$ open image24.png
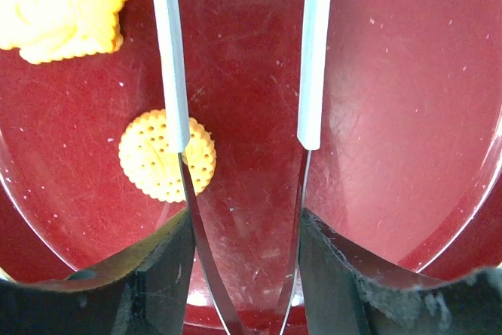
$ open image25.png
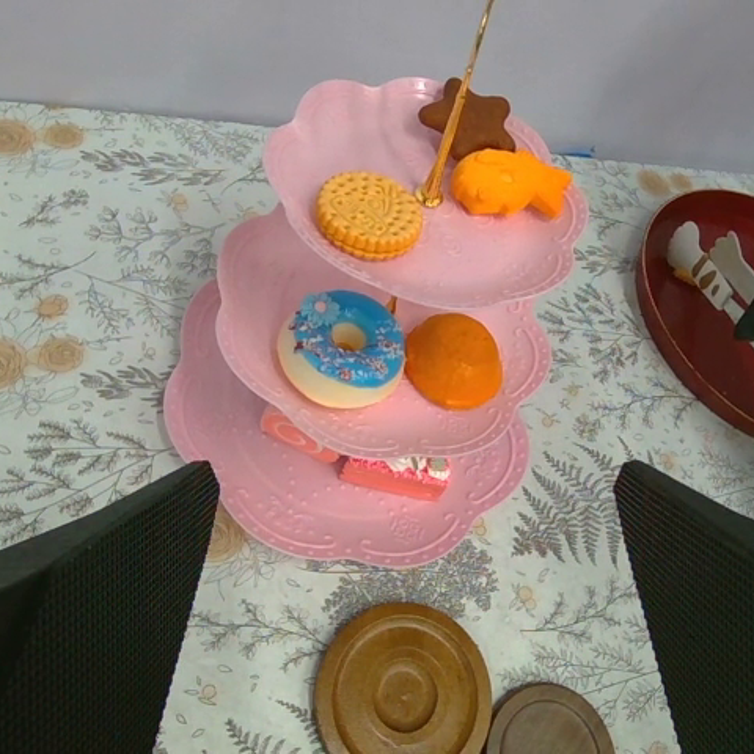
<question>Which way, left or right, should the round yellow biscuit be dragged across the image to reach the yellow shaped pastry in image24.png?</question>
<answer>left</answer>
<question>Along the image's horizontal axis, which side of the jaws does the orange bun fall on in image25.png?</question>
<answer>right</answer>
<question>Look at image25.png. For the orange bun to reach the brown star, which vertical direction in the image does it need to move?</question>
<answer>up</answer>
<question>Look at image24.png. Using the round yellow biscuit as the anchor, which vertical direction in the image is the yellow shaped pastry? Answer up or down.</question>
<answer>up</answer>
